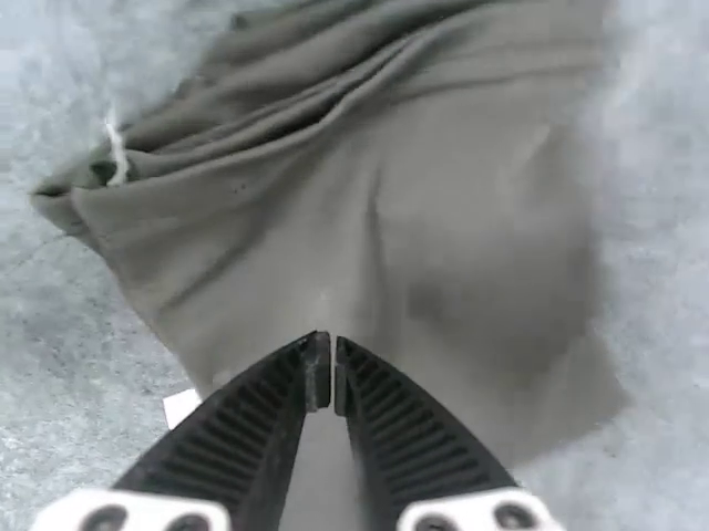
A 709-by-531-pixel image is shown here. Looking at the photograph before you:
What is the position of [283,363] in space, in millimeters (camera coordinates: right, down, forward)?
(-20, 23, 118)

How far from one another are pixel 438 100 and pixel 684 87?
79 mm

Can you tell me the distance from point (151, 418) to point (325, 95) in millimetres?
138

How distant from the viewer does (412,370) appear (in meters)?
0.191

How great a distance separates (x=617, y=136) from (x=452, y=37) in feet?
0.207

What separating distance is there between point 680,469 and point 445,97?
185 mm

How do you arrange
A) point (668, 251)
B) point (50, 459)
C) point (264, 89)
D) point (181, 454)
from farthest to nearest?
point (50, 459) > point (668, 251) > point (264, 89) > point (181, 454)

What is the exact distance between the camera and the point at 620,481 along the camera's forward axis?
21.3cm

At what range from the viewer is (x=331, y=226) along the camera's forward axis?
16.5 centimetres

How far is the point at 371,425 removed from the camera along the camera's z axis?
0.098m

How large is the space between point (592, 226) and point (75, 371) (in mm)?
194

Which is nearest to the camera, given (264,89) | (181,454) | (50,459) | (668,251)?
(181,454)

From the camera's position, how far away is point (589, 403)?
0.198 m

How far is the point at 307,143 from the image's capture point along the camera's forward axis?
0.161 m

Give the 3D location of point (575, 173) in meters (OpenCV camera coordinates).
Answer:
(0.070, -0.031, 0.167)

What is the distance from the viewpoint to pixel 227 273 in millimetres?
168

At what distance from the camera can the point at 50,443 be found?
0.198 meters

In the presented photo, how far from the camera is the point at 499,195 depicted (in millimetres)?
169

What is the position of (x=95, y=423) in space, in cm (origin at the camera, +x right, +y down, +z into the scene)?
(-10.5, 6.1, 19.5)

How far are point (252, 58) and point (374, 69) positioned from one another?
0.038m

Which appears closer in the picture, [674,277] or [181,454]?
[181,454]

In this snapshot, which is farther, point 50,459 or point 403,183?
point 50,459

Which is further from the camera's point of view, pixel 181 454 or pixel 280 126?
pixel 280 126
